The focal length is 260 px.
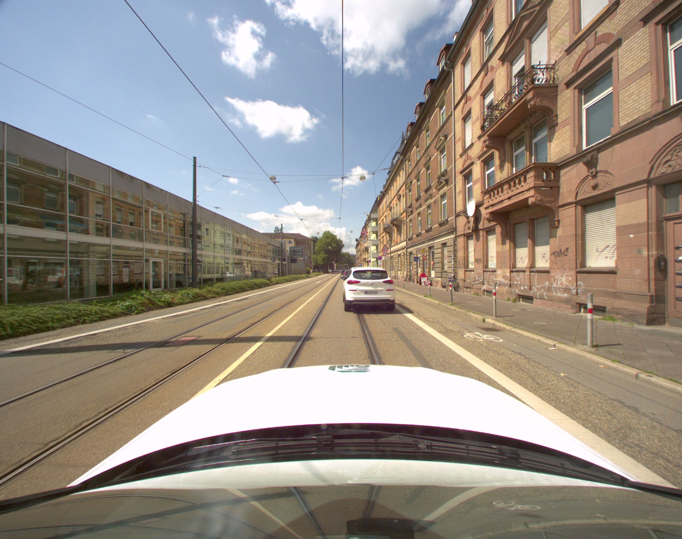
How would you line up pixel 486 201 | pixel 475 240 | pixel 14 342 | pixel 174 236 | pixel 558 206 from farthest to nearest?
1. pixel 174 236
2. pixel 475 240
3. pixel 486 201
4. pixel 558 206
5. pixel 14 342

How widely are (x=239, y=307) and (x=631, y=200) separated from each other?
12.8 m

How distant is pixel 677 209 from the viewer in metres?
5.75

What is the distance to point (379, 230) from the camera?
2073 inches

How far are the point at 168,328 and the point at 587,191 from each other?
1264 centimetres

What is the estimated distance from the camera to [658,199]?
19.9ft

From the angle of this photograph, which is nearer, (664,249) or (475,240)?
(664,249)

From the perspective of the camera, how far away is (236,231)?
1172 inches

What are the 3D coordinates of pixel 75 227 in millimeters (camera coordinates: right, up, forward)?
(-13383, 1963, 12656)

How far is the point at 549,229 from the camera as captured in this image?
907cm

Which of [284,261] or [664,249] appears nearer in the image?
[664,249]

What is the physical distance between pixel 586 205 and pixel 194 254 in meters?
23.5

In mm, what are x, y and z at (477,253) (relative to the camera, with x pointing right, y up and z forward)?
(7177, 803, 13868)

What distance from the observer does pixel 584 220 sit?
793cm

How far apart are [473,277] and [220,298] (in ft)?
48.4

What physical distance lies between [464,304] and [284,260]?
162 feet

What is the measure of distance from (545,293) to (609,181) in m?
3.86

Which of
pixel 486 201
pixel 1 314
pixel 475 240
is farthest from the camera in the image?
pixel 475 240

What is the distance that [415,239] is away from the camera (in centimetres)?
2593

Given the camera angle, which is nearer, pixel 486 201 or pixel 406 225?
pixel 486 201

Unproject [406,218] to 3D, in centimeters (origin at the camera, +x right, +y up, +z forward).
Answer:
(698, 559, 2947)

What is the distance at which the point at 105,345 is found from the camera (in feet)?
17.6

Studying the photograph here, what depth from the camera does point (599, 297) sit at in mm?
7212
